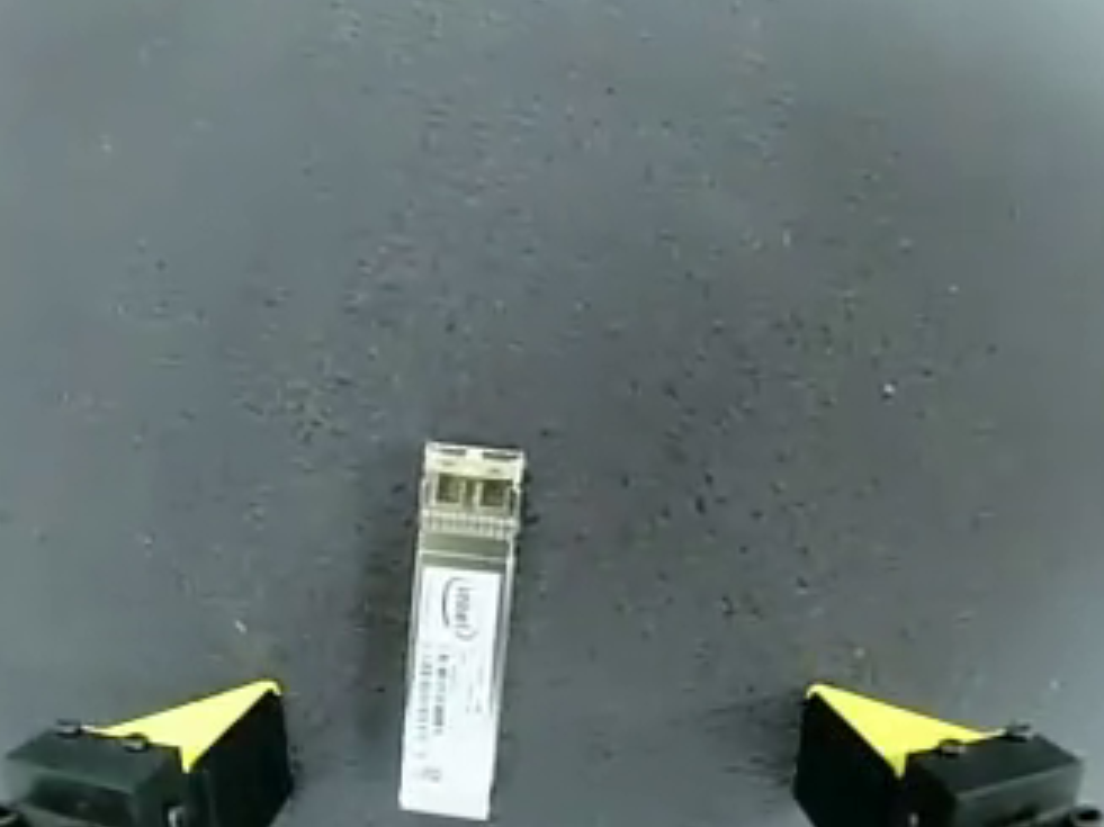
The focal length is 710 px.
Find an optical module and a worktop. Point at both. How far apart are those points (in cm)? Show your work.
Optical module: pixel (464, 676), depth ≈ 9.5 cm
Worktop: pixel (440, 18), depth ≈ 10.9 cm
Offset across the image ≈ 10.8 cm
Depth offset = 10.9 − 9.5 = 1.4 cm
Total distance = √(offset across the image² + depth offset²) = √(10.8² + 1.4²) = 10.9 cm
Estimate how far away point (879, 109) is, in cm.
10.8
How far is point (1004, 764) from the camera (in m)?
0.06
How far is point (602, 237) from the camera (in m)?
0.10
